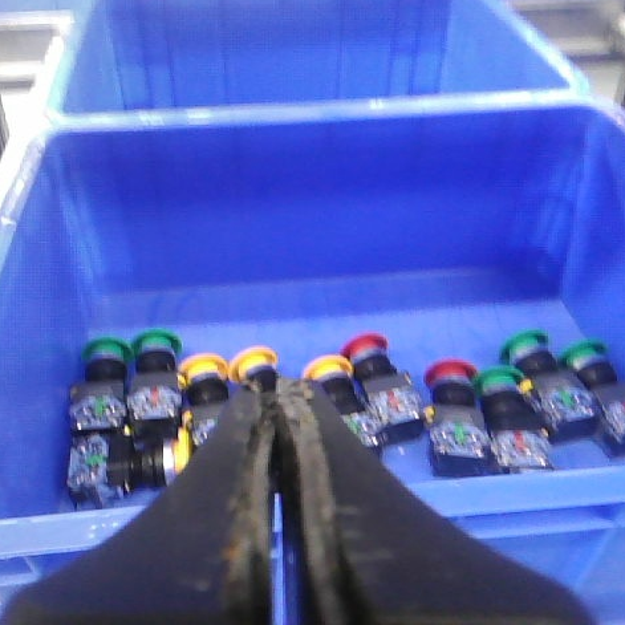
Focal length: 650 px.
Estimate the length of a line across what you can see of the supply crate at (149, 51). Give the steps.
Actual size ~ 42.5 cm
Opposite edges: (67, 53), (538, 34)
Size in the image = sqrt((538 - 67)**2 + (53 - 34)**2) = 471 px
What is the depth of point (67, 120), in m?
0.476
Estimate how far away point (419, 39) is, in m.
0.776
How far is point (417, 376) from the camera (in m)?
0.497
